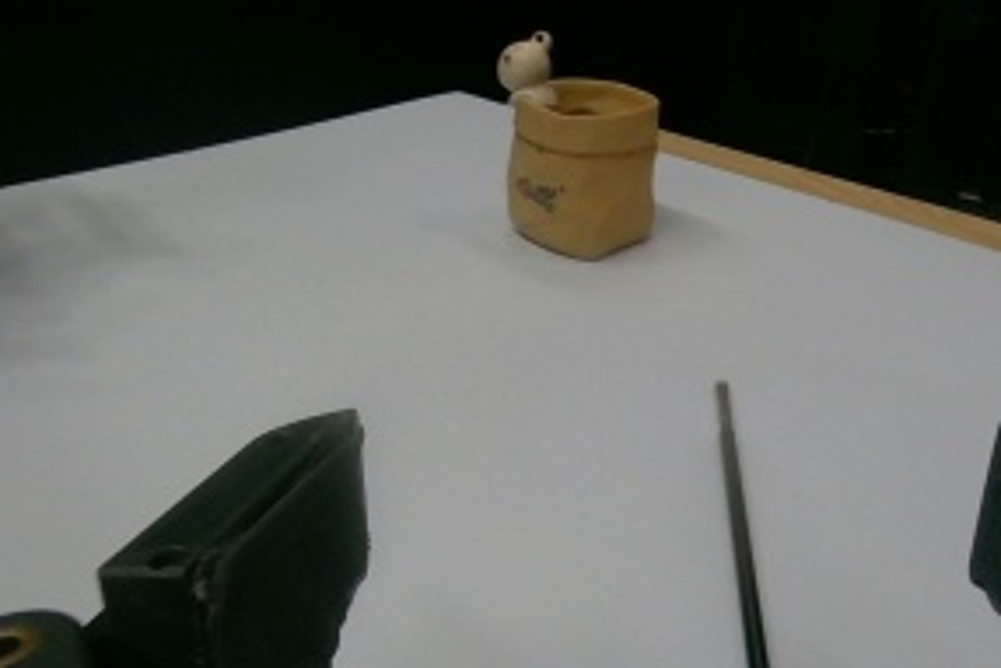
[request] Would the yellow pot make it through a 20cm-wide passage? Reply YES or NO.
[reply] YES
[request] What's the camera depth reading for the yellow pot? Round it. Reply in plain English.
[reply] The distance between the lens and the yellow pot is 39cm.
